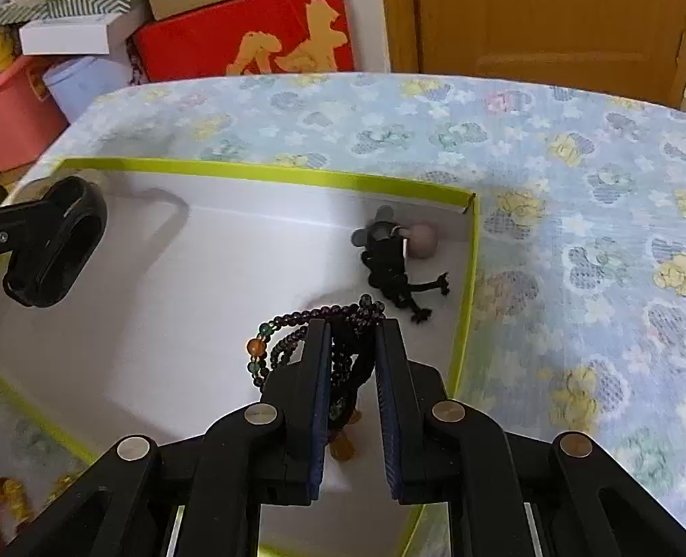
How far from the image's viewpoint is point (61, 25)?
48.3cm

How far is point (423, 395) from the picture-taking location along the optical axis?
83 mm

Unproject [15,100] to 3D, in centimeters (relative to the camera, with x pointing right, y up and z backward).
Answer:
(-63.9, 31.8, -55.7)

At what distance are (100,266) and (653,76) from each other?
130.0cm

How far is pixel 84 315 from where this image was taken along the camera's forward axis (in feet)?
0.655

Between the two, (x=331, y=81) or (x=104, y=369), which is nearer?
(x=104, y=369)

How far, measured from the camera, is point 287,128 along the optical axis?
26.7 centimetres

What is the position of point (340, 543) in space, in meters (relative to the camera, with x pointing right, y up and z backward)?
(-0.001, -0.094, -0.124)

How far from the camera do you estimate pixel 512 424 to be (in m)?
0.141

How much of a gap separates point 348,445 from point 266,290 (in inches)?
3.23

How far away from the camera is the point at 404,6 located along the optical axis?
2.395 ft

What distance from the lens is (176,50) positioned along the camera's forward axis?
2.074 feet

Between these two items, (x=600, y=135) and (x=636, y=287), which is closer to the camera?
(x=636, y=287)

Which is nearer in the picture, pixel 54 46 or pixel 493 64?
pixel 54 46

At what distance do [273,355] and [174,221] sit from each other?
13.6 cm

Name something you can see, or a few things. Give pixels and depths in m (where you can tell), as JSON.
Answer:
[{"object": "wristband", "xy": [362, 314], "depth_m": 0.125}, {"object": "cloth", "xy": [654, 215], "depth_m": 0.179}, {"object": "black tasselled charm", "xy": [391, 265], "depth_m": 0.170}, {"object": "amber bead bracelet", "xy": [5, 507]}, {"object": "dark beaded bracelet", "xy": [298, 320]}]

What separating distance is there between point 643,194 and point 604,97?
103 millimetres

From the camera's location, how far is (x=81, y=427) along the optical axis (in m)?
0.161
